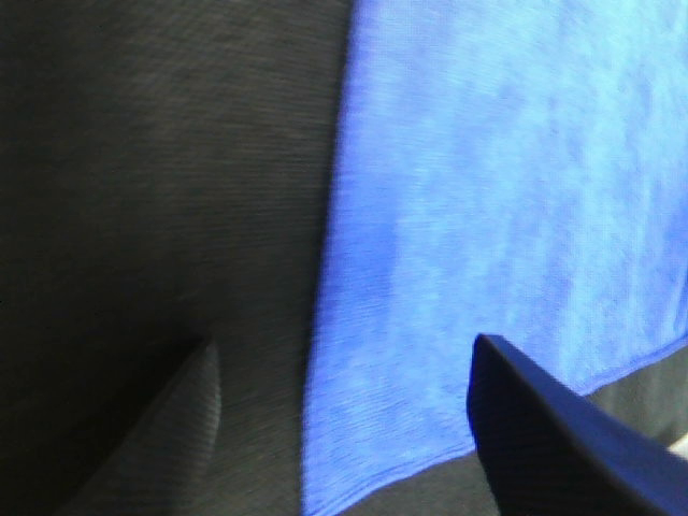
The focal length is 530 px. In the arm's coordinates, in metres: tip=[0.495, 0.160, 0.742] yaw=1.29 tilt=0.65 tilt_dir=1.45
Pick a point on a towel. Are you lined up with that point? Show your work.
Towel: at (510, 201)
Spot straight below the gripper: (290, 338)
Offset right in the image ≈ 0.100 m
Offset up in the image ≈ 0.025 m
Image right, in the arm's axes = (cos(yaw), sin(yaw)) = (cos(1.29), sin(1.29)) = (0.277, 0.961)
Image up, in the arm's axes = (-sin(yaw), cos(yaw)) = (-0.961, 0.277)
Move = offset right · image right + offset up · image up = 0.100 · (0.277, 0.961) + 0.025 · (-0.961, 0.277) = (0.004, 0.103) m
Goal = tip + move = (0.495, 0.160) + (0.004, 0.103) = (0.499, 0.263) m
Length of the move = √(0.004² + 0.103²) = 0.103 m
Lined up (within 0.02 m)? 0.103 ≥ 0.02, so no
